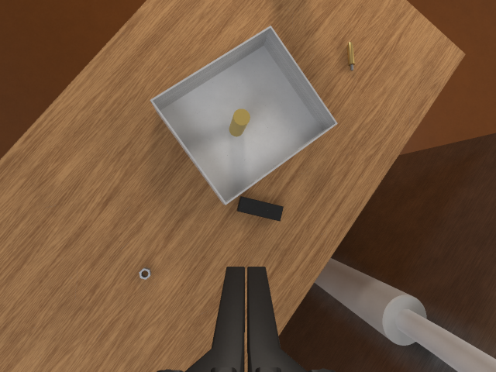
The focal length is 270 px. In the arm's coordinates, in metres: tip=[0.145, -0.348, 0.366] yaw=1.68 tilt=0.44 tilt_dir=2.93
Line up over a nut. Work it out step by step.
Nut: pixel (145, 277)
Spot straight below the gripper: (216, 222)
Error right in the picture ≈ -0.113 m
Error up in the picture ≈ -0.084 m
Picture right, in the arm's axes = (cos(yaw), sin(yaw)) = (cos(1.68), sin(1.68)) = (-0.109, 0.994)
Picture up, in the arm's axes = (-sin(yaw), cos(yaw)) = (-0.994, -0.109)
Move = error right × picture right + error up × picture up = -0.113 × (-0.109, 0.994) + (-0.084) × (-0.994, -0.109) = (0.096, -0.103) m
New position = tip + move = (0.145, -0.348) + (0.096, -0.103) = (0.241, -0.451) m
Length of the move = √(0.096² + (-0.103)²) = 0.141 m
Lined up before moving (within 0.02 m)? 0.141 ≥ 0.02, so no
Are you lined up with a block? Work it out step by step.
Block: pixel (260, 208)
Spot straight below the gripper: (216, 222)
Error right in the picture ≈ 0.074 m
Error up in the picture ≈ 0.024 m
Picture right, in the arm's axes = (cos(yaw), sin(yaw)) = (cos(1.68), sin(1.68)) = (-0.109, 0.994)
Picture up, in the arm's axes = (-sin(yaw), cos(yaw)) = (-0.994, -0.109)
Move = error right × picture right + error up × picture up = 0.074 × (-0.109, 0.994) + 0.024 × (-0.994, -0.109) = (-0.032, 0.071) m
New position = tip + move = (0.145, -0.348) + (-0.032, 0.071) = (0.113, -0.277) m
Length of the move = √((-0.032)² + 0.071²) = 0.078 m
Lined up (within 0.02 m)? 0.078 ≥ 0.02, so no
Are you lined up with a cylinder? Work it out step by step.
Cylinder: pixel (239, 122)
Spot straight below the gripper: (216, 222)
Error right in the picture ≈ 0.030 m
Error up in the picture ≈ 0.155 m
Picture right, in the arm's axes = (cos(yaw), sin(yaw)) = (cos(1.68), sin(1.68)) = (-0.109, 0.994)
Picture up, in the arm's axes = (-sin(yaw), cos(yaw)) = (-0.994, -0.109)
Move = error right × picture right + error up × picture up = 0.030 × (-0.109, 0.994) + 0.155 × (-0.994, -0.109) = (-0.157, 0.013) m
New position = tip + move = (0.145, -0.348) + (-0.157, 0.013) = (-0.012, -0.335) m
Length of the move = √((-0.157)² + 0.013²) = 0.158 m
Lined up (within 0.02 m)? 0.158 ≥ 0.02, so no
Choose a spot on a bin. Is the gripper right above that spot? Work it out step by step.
Bin: pixel (255, 90)
Spot straight below the gripper: (216, 222)
Error right in the picture ≈ 0.068 m
Error up in the picture ≈ 0.235 m
Picture right, in the arm's axes = (cos(yaw), sin(yaw)) = (cos(1.68), sin(1.68)) = (-0.109, 0.994)
Picture up, in the arm's axes = (-sin(yaw), cos(yaw)) = (-0.994, -0.109)
Move = error right × picture right + error up × picture up = 0.068 × (-0.109, 0.994) + 0.235 × (-0.994, -0.109) = (-0.241, 0.042) m
New position = tip + move = (0.145, -0.348) + (-0.241, 0.042) = (-0.096, -0.306) m
Length of the move = √((-0.241)² + 0.042²) = 0.245 m
Lined up (within 0.02 m)? 0.245 ≥ 0.02, so no
